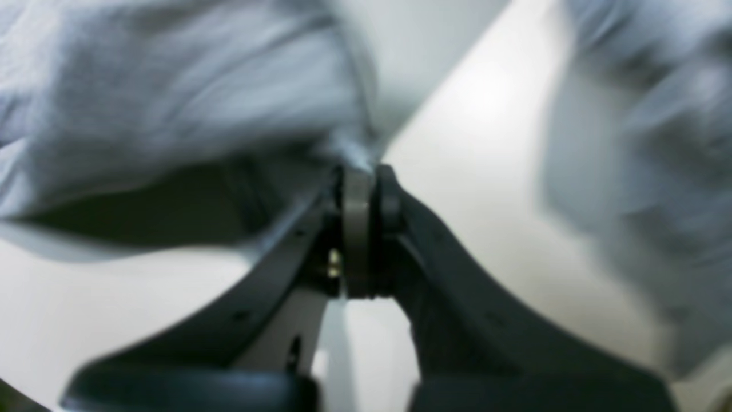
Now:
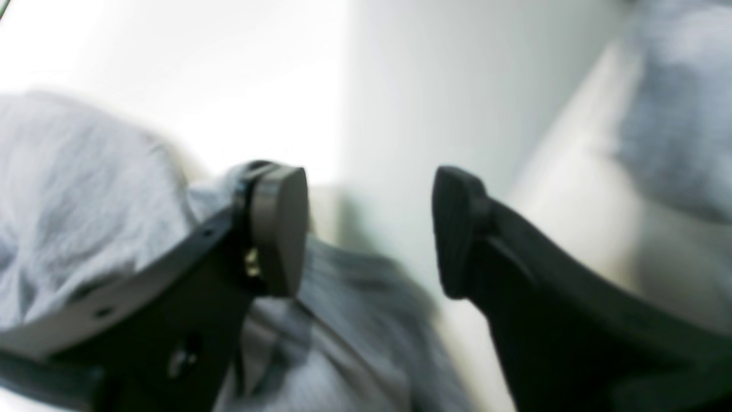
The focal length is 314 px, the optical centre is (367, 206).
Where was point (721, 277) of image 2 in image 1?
[629, 150]
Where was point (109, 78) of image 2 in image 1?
out of view
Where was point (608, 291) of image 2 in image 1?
on the gripper
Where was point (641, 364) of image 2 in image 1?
on the gripper
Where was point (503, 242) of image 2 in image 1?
on the gripper
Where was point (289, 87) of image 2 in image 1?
out of view
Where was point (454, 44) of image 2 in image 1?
out of view
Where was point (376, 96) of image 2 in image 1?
out of view
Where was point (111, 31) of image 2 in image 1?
out of view
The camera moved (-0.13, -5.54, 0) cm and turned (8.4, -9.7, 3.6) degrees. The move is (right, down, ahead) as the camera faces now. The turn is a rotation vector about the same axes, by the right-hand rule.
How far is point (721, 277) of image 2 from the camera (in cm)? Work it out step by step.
Same point in image 1: (629, 150)
Lens distortion: too large to triangulate
Depth by eye ≈ 15.9 cm
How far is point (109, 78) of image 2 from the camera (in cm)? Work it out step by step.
Same point in image 1: out of view, so can't triangulate
Depth by eye ≈ 32.3 cm
